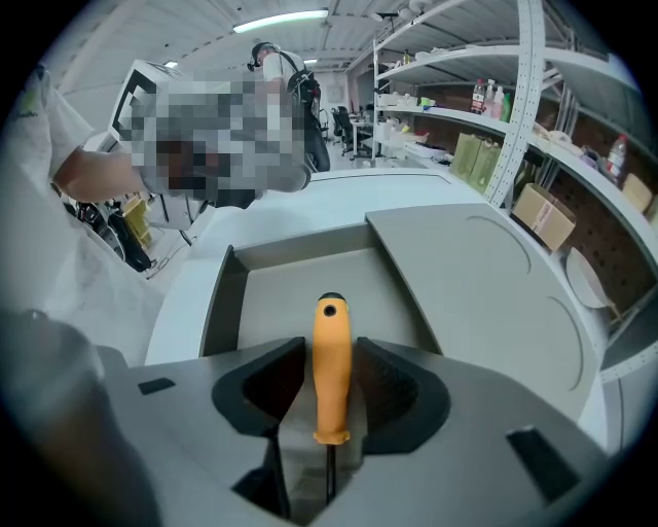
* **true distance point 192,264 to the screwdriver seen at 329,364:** 235 mm
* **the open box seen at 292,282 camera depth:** 148 mm
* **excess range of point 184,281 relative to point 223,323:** 63 mm
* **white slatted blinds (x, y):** white slatted blinds not found
